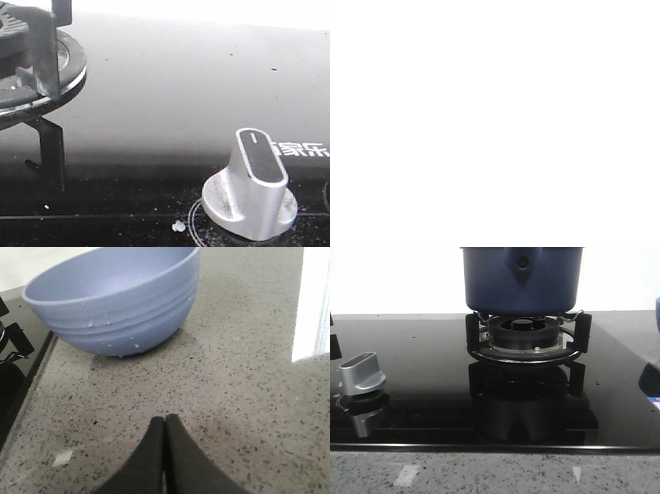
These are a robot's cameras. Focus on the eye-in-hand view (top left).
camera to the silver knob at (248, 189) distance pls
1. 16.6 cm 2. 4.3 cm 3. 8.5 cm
1
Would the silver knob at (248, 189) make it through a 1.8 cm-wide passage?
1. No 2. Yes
1
